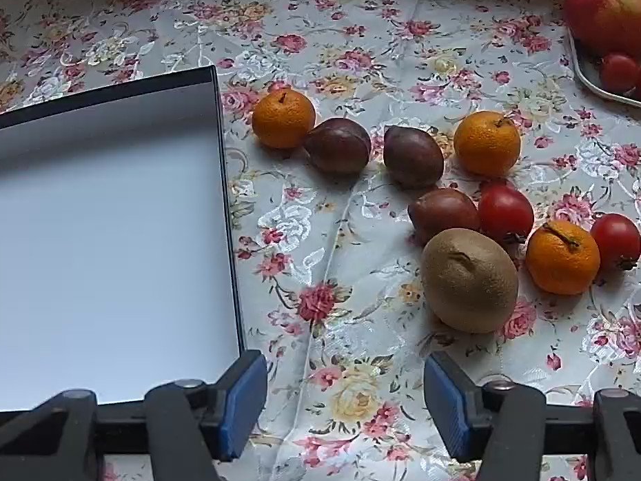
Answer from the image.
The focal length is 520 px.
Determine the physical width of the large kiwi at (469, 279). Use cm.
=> roughly 4.6 cm
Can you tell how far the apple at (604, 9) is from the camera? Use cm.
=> The apple at (604, 9) sits about 35.0 cm away.
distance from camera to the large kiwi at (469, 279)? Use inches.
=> It's roughly 9.2 in from the lens.
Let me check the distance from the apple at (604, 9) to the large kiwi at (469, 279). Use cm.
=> My estimate is 27.6 cm.
